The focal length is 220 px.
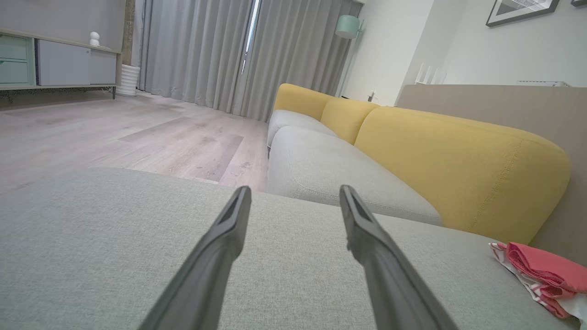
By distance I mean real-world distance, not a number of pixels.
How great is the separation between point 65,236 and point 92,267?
0.06m

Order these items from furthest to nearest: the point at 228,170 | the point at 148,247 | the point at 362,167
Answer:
the point at 228,170 → the point at 362,167 → the point at 148,247

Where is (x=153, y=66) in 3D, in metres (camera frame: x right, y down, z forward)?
(-2.042, -1.577, 3.209)

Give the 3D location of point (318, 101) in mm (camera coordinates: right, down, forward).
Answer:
(317, -894, 2759)

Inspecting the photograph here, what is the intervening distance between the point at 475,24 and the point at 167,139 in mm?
2391

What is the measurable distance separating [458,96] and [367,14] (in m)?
2.46

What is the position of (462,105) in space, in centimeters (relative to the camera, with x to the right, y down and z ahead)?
(92.4, -37.7, 119.8)

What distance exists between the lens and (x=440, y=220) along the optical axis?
756 millimetres

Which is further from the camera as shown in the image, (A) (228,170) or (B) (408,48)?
(B) (408,48)

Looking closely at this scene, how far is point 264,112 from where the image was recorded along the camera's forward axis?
142.23 inches

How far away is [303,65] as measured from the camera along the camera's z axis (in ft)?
11.30

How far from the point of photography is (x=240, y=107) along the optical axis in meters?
3.56

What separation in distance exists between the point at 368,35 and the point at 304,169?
2.84 metres

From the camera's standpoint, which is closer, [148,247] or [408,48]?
[148,247]

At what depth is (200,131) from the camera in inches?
83.39

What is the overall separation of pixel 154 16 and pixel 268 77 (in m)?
1.76

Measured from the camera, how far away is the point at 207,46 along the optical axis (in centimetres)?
321.0

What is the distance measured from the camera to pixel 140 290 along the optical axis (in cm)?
19.3

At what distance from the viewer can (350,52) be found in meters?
3.34

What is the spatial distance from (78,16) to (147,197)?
9.635 feet

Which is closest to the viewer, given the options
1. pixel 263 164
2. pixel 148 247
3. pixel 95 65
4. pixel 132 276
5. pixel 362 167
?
pixel 132 276

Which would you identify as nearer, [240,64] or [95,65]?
[95,65]

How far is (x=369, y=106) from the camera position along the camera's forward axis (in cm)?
172.8
